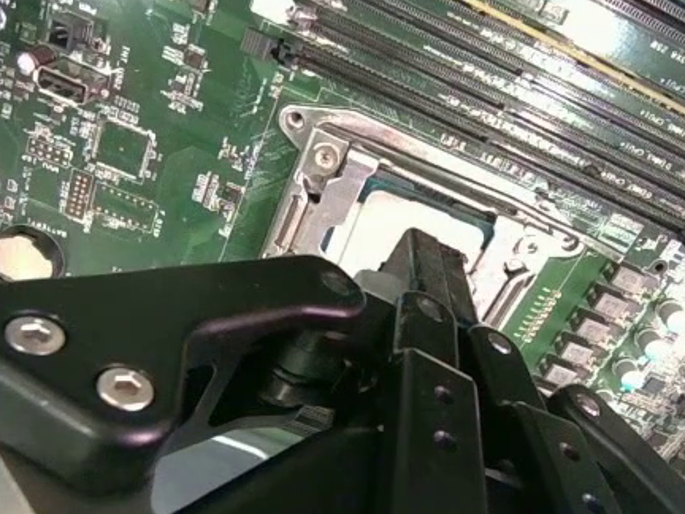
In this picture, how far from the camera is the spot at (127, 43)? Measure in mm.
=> 187
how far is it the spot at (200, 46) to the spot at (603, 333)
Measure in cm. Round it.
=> 16
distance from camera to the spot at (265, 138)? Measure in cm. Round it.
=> 20
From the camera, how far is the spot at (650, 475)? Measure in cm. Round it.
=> 10
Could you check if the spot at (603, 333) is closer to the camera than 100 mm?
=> No
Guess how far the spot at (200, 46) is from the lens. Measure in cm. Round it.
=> 19
